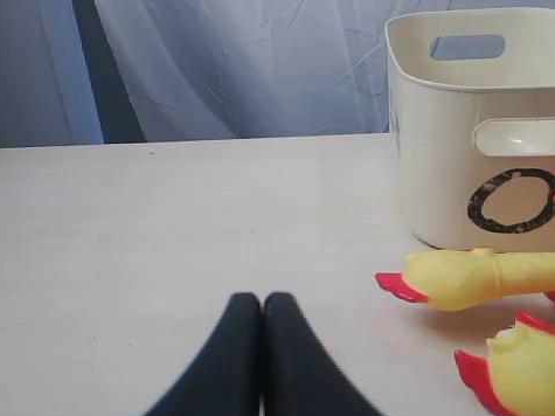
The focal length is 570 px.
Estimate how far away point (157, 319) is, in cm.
42.8
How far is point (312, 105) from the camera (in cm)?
86.9
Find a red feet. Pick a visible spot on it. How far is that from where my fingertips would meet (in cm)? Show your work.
Where the fingertips would meet: pixel (266, 332), depth ≈ 12.0 cm
Red feet: pixel (390, 282), depth ≈ 38.5 cm
Forward = object depth - fingertip depth = 38.5 - 12.0 = 26.5 cm
Right of the fingertips ≈ 8.7 cm
Down from the fingertips ≈ 3.7 cm
Straight-line distance = sqrt(forward^2 + right^2 + down^2) = sqrt(26.5^2 + 8.7^2 + 3.7^2) = 28.1 cm
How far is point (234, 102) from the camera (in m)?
0.922
